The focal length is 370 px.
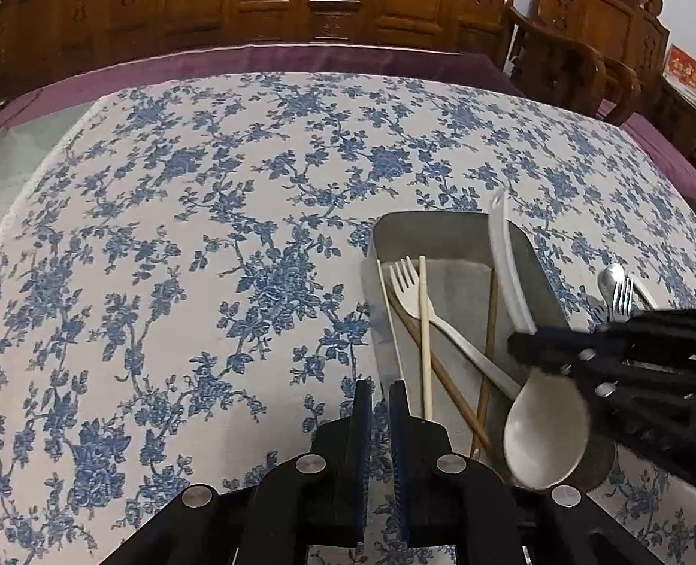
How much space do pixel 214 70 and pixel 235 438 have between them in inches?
36.38

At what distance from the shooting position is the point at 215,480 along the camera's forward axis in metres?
0.187

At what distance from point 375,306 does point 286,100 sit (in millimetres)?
352

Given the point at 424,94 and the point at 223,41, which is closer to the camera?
the point at 424,94

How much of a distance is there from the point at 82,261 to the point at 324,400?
0.839 feet

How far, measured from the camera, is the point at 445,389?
0.760ft

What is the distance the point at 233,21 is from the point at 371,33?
0.449 m

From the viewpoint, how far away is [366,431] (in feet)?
0.300

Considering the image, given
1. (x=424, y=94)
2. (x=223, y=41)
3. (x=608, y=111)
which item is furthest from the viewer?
(x=223, y=41)

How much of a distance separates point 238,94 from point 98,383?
434 millimetres

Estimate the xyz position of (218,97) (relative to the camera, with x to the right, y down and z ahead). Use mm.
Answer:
(-194, -270, 469)

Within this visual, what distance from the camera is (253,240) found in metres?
0.302

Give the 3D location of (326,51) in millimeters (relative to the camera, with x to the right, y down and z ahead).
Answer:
(-77, -665, 913)

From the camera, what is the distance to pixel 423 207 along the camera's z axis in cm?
34.4

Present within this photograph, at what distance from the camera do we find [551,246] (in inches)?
12.98

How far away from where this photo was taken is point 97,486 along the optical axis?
170mm

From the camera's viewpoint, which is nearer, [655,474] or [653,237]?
[655,474]

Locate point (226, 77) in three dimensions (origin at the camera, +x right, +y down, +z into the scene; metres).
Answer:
(-0.206, -0.336, 0.515)

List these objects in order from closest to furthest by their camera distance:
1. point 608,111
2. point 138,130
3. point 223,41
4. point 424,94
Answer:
1. point 138,130
2. point 424,94
3. point 608,111
4. point 223,41

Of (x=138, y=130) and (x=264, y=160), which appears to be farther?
(x=138, y=130)

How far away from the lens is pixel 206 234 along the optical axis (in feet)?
0.984

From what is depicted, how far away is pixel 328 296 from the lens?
0.896 ft

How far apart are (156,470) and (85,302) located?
6.12 inches
